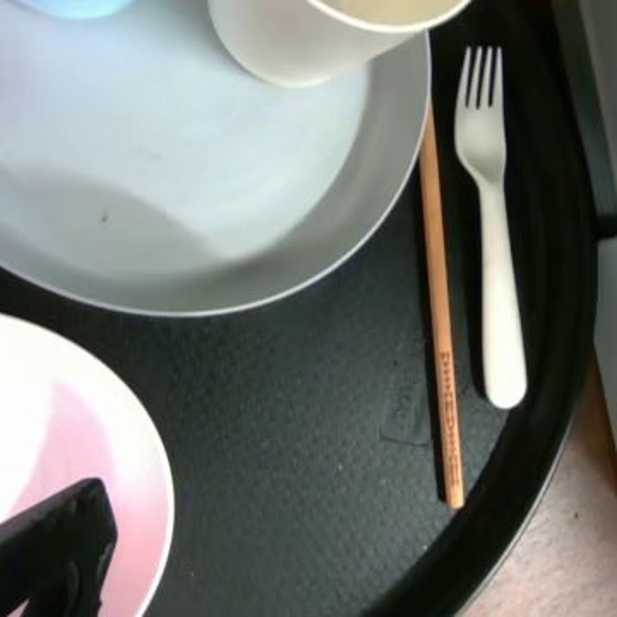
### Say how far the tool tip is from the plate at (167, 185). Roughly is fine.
15 centimeters

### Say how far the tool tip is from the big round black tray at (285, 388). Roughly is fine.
14 centimeters

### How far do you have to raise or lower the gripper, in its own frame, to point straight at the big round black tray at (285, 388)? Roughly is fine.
down 6 centimeters

